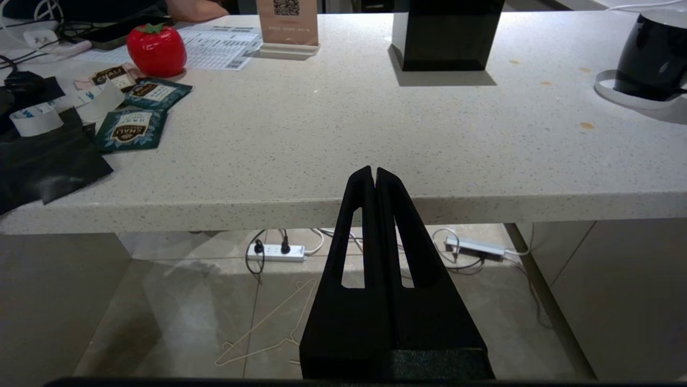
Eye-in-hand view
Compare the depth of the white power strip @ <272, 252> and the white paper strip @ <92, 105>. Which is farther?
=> The white power strip, I'd say.
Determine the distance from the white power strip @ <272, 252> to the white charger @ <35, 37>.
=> 0.904 meters
